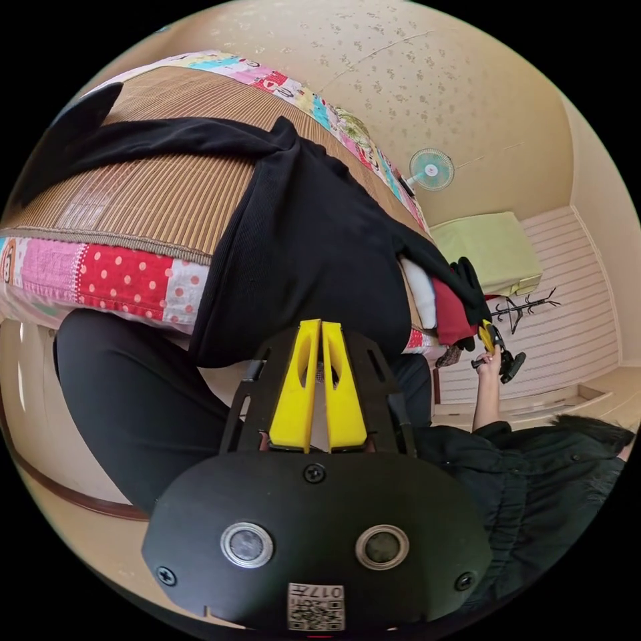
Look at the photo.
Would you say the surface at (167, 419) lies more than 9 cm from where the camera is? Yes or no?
Yes
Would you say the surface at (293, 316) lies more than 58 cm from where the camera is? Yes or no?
No
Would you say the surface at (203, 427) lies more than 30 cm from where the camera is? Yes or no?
No
